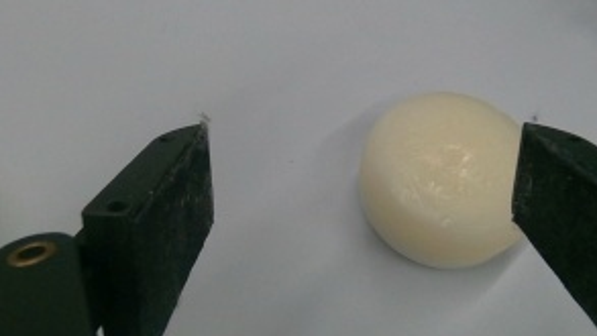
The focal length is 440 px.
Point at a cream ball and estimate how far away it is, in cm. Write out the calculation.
Location: (443, 143)
Edges: (440, 94), (440, 267)
Apparent span = 267 − 94 = 173 px
True span ≈ 6.5 cm
Depth = focal length × true span ÷ apparent span = 440 × 6.5 ÷ 173 = 16.5 cm
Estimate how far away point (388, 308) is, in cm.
16.2
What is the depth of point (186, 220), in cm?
8.3
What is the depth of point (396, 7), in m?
0.263
